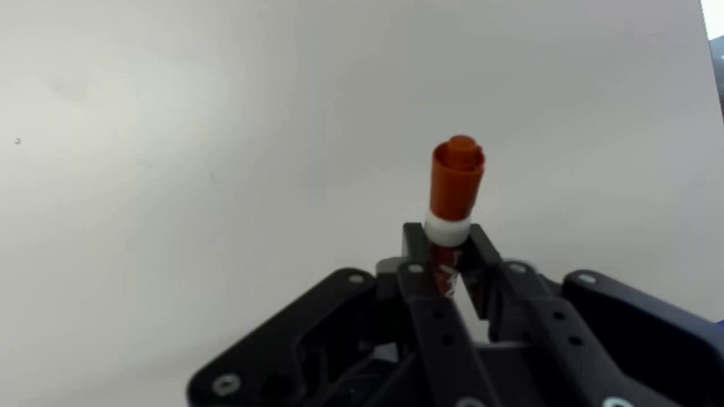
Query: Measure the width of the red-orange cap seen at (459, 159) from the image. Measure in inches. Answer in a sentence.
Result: Measured across, the red-orange cap seen at (459, 159) comes to 0.6 inches.
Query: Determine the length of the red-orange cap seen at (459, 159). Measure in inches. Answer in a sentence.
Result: A ruler laid along the red-orange cap seen at (459, 159) would read about 1.2 inches.
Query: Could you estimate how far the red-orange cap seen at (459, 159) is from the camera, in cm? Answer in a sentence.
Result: Seen from the camera, the red-orange cap seen at (459, 159) lies at a depth of 13.6 centimetres.
